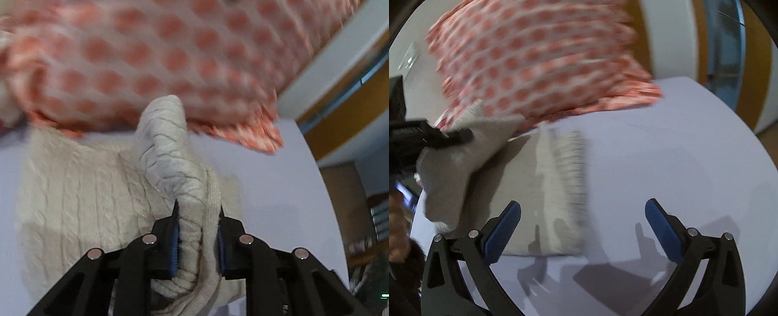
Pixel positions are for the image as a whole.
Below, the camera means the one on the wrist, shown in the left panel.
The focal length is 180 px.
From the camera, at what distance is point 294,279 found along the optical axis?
5.3 cm

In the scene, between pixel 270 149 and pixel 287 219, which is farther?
pixel 270 149

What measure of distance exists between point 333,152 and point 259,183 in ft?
5.287

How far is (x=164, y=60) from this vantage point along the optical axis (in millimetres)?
163

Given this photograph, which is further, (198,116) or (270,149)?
(270,149)

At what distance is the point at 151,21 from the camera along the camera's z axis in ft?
0.406

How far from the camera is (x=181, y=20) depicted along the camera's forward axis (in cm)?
13.2

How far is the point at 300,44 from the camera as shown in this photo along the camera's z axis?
0.188m

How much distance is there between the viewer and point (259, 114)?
0.357 m

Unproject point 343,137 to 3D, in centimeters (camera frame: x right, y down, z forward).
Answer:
(128.7, -18.6, 118.6)

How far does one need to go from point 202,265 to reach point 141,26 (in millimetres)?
186

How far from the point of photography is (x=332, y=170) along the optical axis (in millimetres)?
2049

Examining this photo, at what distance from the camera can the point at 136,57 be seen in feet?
0.489

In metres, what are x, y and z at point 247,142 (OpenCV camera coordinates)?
(0.102, -0.029, 0.343)

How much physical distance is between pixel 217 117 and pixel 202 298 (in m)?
0.237

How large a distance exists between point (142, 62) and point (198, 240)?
0.161m

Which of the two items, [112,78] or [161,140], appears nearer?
[161,140]
